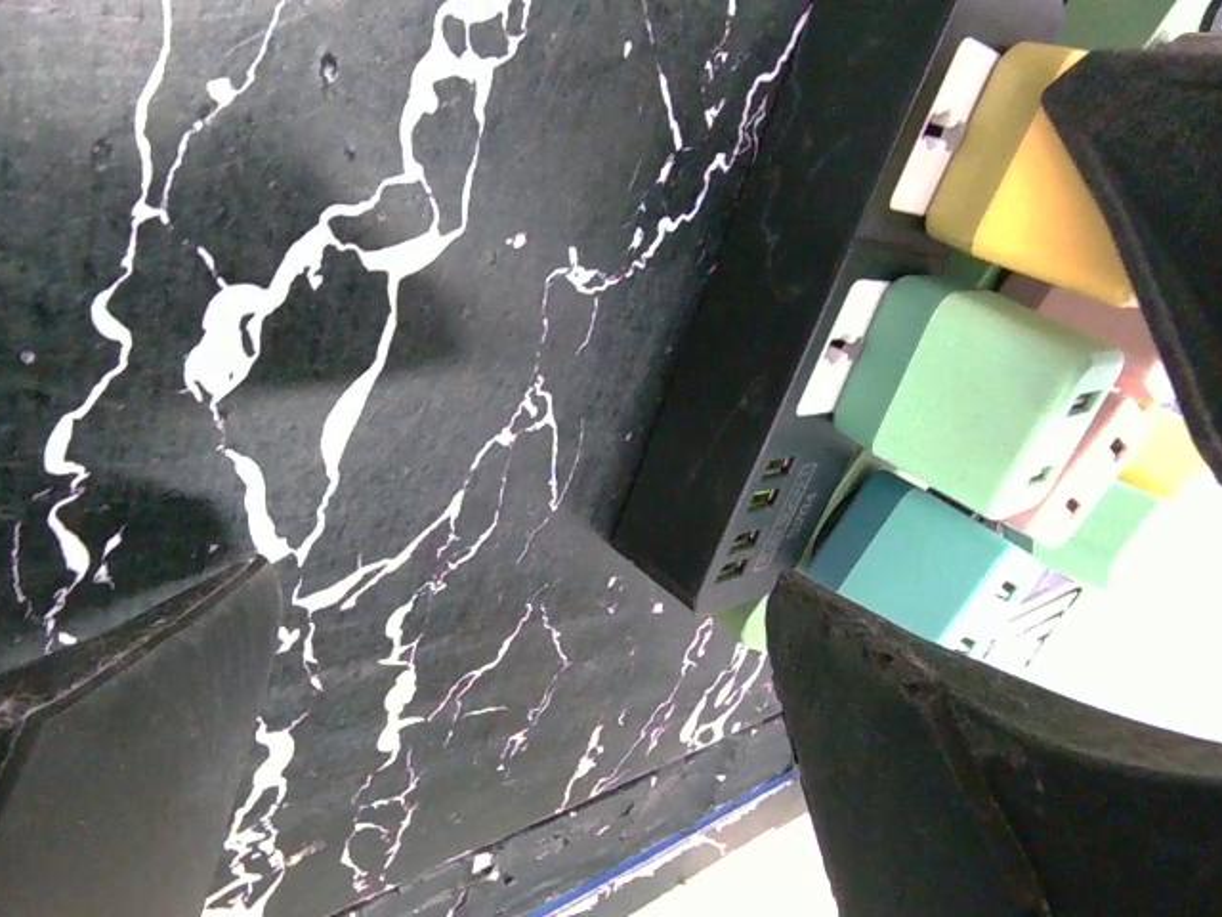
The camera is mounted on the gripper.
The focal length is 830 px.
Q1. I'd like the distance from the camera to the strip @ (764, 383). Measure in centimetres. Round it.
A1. Approx. 19 cm.

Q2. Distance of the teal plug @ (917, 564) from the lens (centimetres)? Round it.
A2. Approx. 23 cm.

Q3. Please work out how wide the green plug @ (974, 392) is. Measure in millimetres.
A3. Approx. 48 mm.

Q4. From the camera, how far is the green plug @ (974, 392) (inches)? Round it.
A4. Approx. 7 in.

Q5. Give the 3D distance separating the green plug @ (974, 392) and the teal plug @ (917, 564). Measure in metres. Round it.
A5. Approx. 0.07 m.

